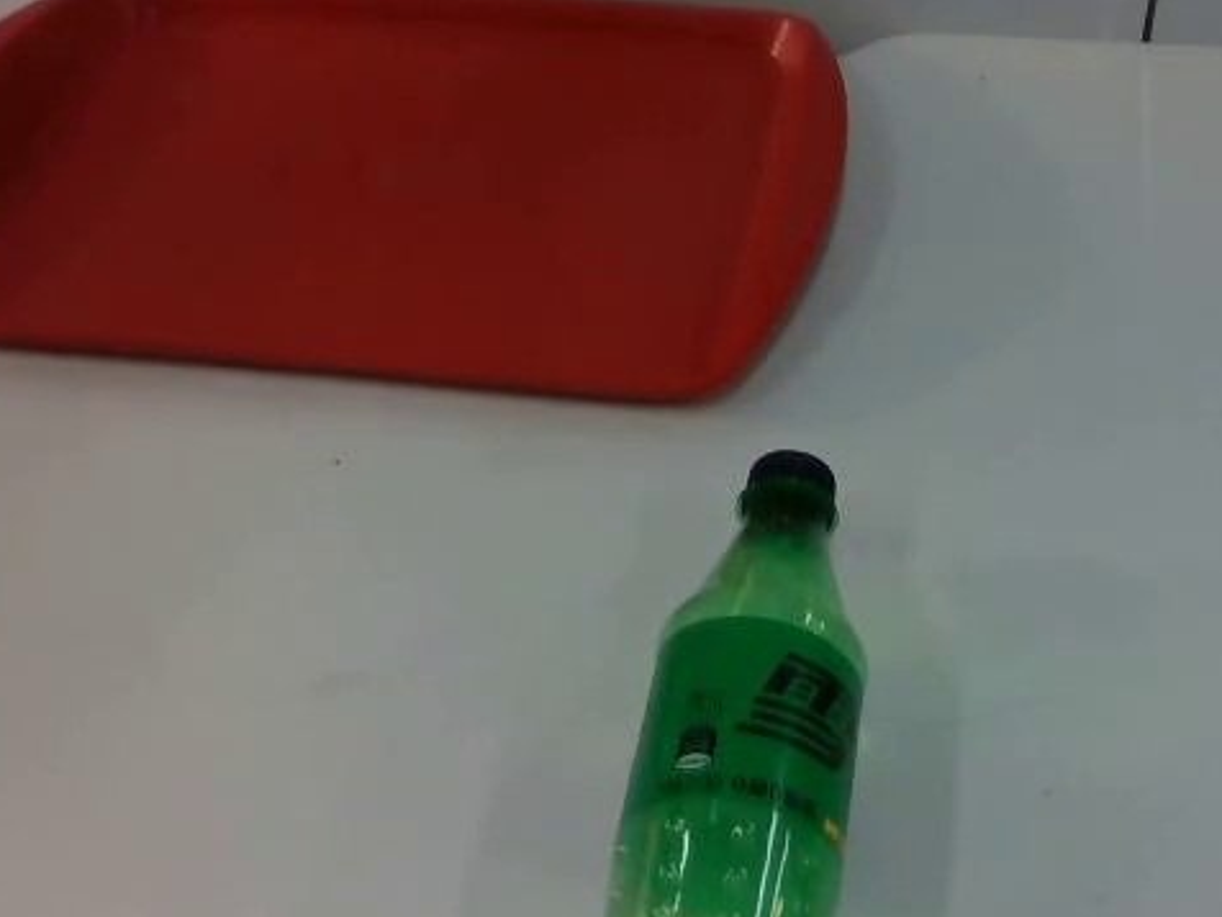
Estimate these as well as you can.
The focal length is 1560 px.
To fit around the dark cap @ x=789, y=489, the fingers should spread 1 inch.
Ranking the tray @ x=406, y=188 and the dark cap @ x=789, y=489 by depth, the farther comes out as the tray.
